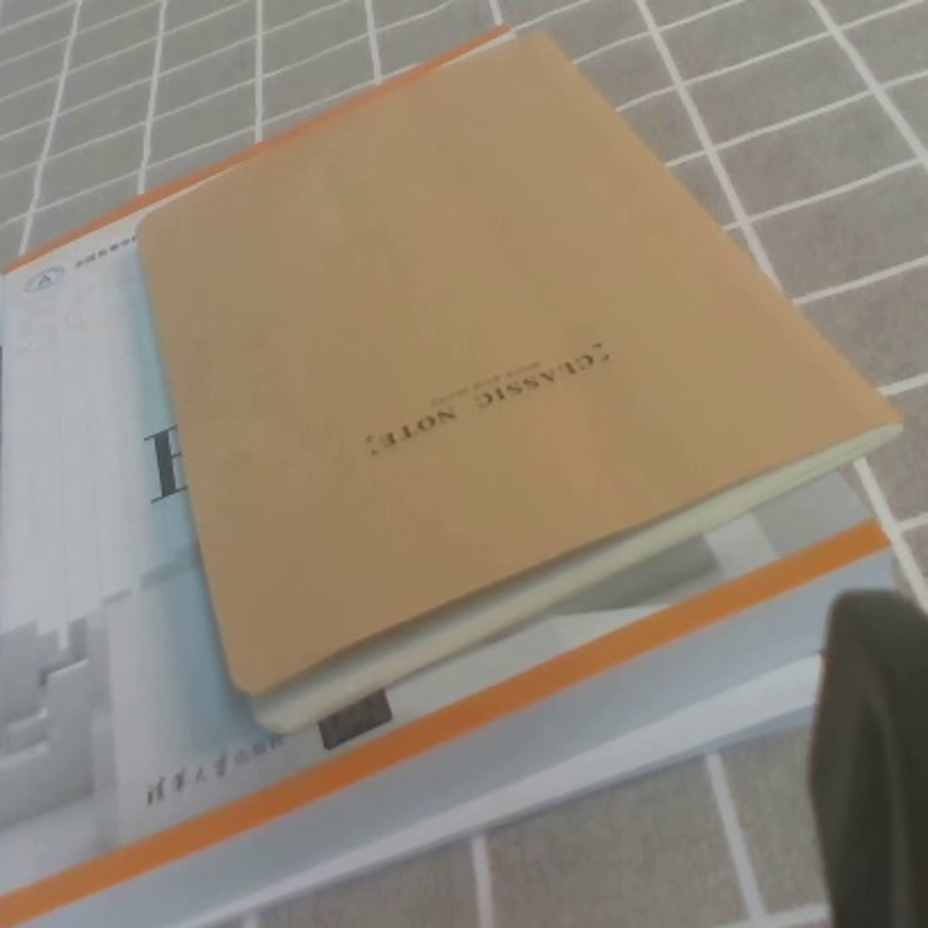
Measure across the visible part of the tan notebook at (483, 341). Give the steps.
Actual span ≈ 14.5 cm
Edge pixels: (189, 486), (717, 227)
Span in pixels = √((717 - 189)² + (486 - 227)²) = 588 px
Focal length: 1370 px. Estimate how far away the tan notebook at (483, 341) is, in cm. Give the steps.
Depth = focal length × actual span / span in pixels = 1370 × 14.5 / 588 = 33.8 cm
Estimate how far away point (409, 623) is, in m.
0.282
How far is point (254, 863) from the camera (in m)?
0.279
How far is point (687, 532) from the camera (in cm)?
27.5
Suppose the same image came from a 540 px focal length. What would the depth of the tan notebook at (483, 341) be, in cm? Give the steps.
Depth = focal length × actual span / span in pixels = 540 × 14.5 / 588 = 13.3 cm
